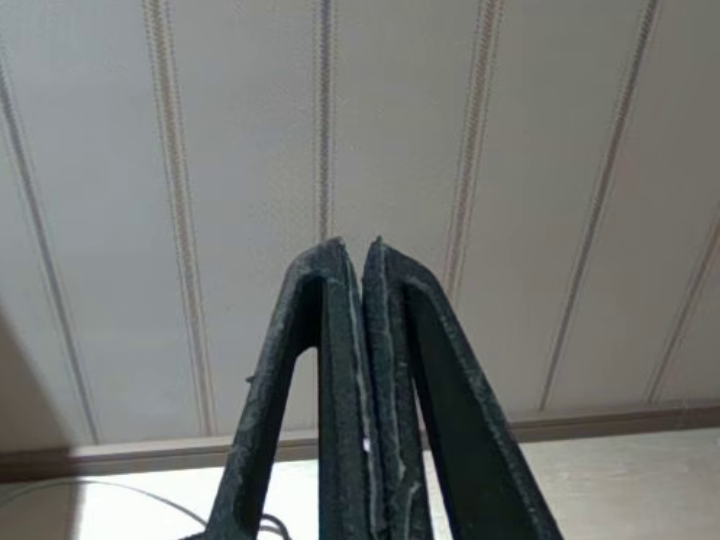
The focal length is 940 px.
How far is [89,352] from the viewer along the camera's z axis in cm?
86.1

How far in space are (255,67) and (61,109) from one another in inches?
5.77

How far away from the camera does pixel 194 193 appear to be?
2.378 feet

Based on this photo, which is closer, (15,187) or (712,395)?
(15,187)

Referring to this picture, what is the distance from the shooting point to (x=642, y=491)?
0.854 m

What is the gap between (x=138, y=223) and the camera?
745 millimetres

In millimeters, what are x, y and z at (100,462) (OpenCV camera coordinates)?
(-267, 197, 924)

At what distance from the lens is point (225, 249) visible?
0.771 meters

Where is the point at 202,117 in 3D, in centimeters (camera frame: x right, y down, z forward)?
(-11.7, -11.1, 67.6)

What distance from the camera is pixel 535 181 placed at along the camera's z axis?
0.731 metres

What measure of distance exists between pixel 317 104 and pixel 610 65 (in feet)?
0.664

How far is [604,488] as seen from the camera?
2.821ft

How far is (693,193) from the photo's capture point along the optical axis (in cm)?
74.1

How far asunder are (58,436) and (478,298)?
46.8 cm

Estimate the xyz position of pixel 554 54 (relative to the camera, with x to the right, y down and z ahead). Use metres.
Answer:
(0.129, -0.146, 0.649)

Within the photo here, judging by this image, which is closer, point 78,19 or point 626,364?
point 78,19

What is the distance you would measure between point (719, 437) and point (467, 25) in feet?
1.594

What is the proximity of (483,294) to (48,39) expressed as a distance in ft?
1.361

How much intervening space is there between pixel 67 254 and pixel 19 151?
0.110 m

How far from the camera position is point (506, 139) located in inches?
27.57
